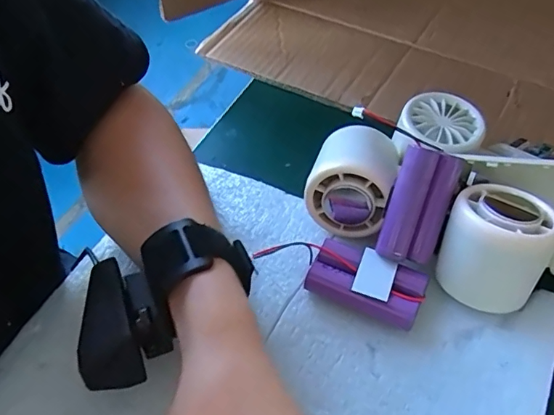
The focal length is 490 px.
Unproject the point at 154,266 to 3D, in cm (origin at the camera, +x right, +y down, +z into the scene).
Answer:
(-6.3, 3.0, 25.0)

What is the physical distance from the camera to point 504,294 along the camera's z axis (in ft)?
0.86

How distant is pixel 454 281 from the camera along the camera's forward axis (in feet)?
0.91

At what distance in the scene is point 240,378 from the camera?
0.653 ft

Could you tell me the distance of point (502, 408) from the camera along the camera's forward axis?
0.819 feet

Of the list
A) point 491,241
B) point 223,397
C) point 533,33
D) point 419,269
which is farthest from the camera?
point 533,33

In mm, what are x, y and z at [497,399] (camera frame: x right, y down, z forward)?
(114, 100, 253)

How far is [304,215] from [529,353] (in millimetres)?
154

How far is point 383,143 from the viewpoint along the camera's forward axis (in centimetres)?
32.3

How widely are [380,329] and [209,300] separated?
0.370 feet

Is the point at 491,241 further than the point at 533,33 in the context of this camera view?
No

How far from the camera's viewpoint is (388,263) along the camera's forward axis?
284mm

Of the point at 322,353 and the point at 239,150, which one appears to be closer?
the point at 322,353

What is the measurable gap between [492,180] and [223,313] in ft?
0.59

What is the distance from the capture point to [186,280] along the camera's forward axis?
230mm

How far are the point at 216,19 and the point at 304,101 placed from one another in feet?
0.69

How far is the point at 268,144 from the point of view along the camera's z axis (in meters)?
0.39

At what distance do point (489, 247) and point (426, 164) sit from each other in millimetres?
55

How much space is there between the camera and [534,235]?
0.25 metres

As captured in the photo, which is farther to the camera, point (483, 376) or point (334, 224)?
point (334, 224)

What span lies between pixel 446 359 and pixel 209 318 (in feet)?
0.45

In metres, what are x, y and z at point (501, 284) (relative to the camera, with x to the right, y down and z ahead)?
(0.120, 0.041, 0.261)

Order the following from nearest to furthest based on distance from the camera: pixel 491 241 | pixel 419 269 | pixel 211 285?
pixel 211 285, pixel 491 241, pixel 419 269
